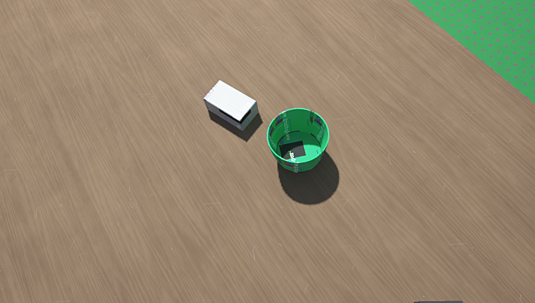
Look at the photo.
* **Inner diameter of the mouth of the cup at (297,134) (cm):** 5.7 centimeters
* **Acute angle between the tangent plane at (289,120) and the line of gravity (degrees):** 9°
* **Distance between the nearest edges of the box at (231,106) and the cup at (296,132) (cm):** 3.8 centimeters
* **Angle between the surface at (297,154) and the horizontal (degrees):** 0°
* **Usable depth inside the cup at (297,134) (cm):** 3.6 centimeters
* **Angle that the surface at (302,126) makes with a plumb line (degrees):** 13°
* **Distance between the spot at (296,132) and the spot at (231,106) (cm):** 7.5 centimeters
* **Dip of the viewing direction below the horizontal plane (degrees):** 63°
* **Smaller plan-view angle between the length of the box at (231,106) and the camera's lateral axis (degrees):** 36°
